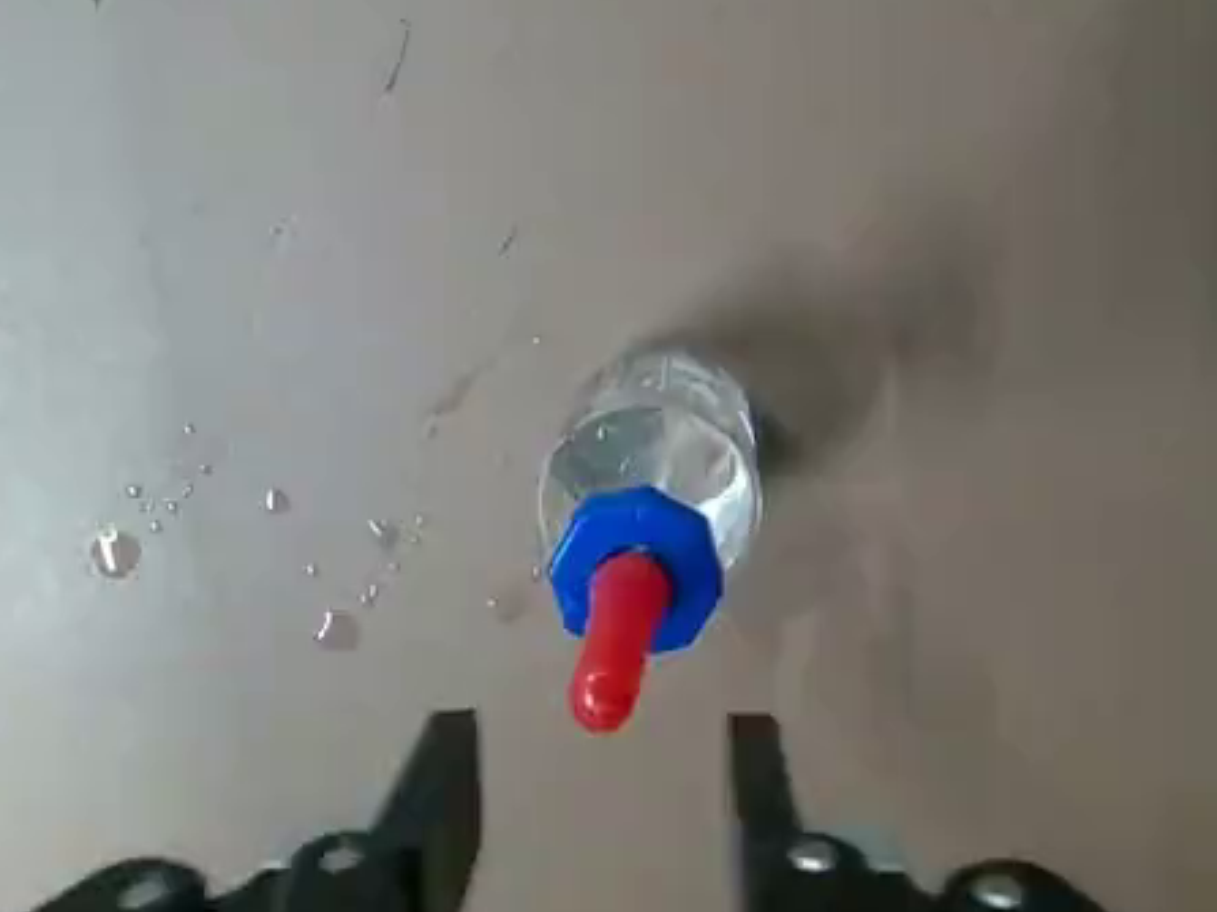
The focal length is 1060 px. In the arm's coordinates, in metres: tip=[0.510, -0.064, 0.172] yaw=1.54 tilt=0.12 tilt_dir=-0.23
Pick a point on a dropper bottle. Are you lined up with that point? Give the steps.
Dropper bottle: pixel (649, 502)
Where the gripper would land: (621, 663)
Error right in the picture ≈ 0.004 m
Error up in the picture ≈ 0.016 m
Picture right, in the arm's axes = (cos(yaw), sin(yaw)) = (cos(1.54), sin(1.54)) = (0.031, 1.000)
Picture up, in the arm's axes = (-sin(yaw), cos(yaw)) = (-1.000, 0.031)
Move = error right · picture right + error up · picture up = 0.004 · (0.031, 1.000) + 0.016 · (-1.000, 0.031) = (-0.016, 0.004) m
Goal = tip + move = (0.510, -0.064) + (-0.016, 0.004) = (0.494, -0.060) m
Distance to move = √((-0.016)² + 0.004²) = 0.016 m
Lined up (within 0.02 m)? 0.016 < 0.02, so yes
